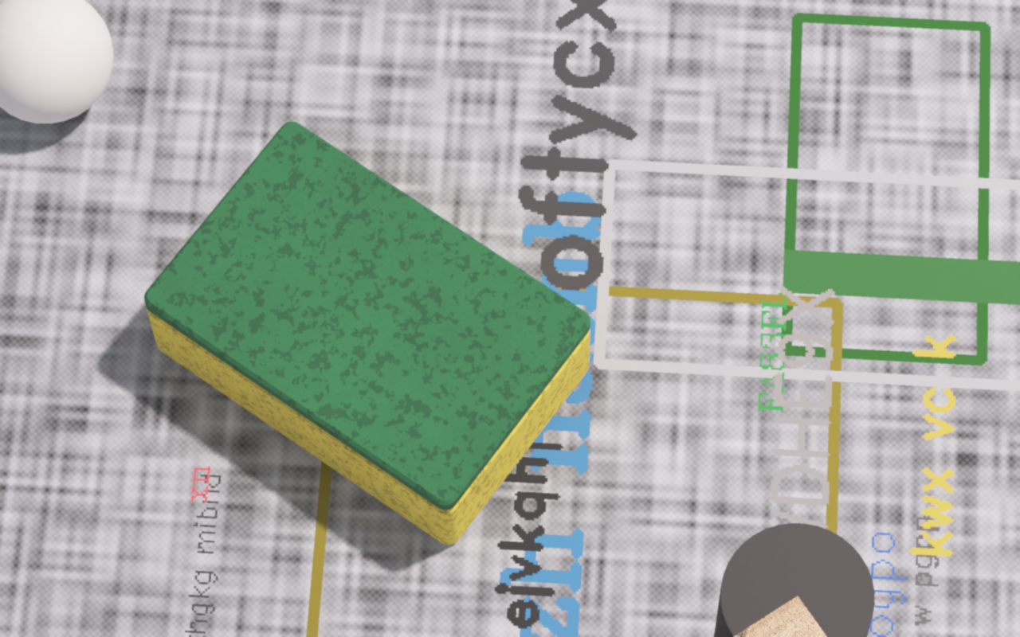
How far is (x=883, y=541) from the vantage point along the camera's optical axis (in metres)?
0.981

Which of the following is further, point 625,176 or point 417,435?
point 625,176

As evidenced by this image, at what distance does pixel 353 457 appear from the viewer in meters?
0.966

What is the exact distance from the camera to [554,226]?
102.0cm

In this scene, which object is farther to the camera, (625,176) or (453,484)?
(625,176)

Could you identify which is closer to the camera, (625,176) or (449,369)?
(449,369)

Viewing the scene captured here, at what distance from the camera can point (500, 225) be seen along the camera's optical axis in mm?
1020

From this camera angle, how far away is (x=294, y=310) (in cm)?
97.1

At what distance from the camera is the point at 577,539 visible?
98.3 cm

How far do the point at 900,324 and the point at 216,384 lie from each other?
19.8 cm

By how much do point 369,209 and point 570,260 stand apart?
0.067 m

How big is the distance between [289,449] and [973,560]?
19.6 cm

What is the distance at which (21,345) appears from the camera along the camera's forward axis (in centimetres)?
100.7

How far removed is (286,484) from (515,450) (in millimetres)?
67

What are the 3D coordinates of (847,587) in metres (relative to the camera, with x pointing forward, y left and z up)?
(0.439, -0.042, -0.034)

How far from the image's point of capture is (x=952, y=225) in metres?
1.018

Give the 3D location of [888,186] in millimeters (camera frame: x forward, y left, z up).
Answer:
(1023, -111, 39)
